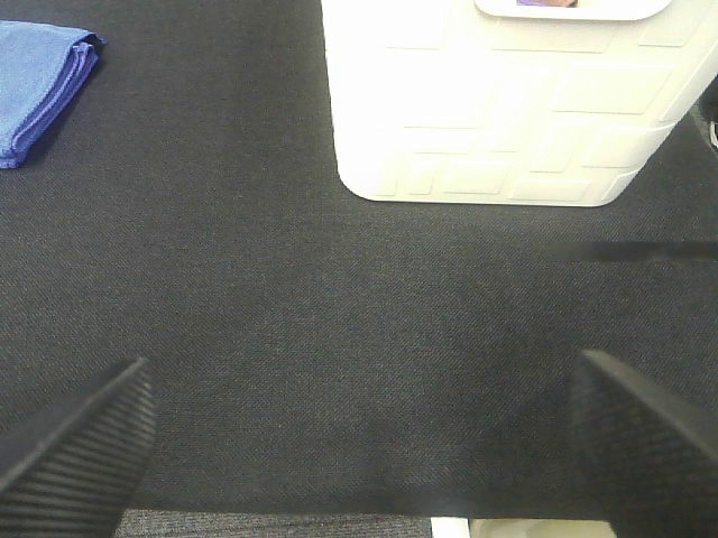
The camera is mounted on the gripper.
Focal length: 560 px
What's the distance to the surface at (377, 326) from the camera position, in meters?
Roughly 0.364 m from the viewpoint.
depth of the white plastic basket at (493, 112)
Report lengths in meters. It may not be in the frame, in which case answer "n/a".
Around 0.327 m.
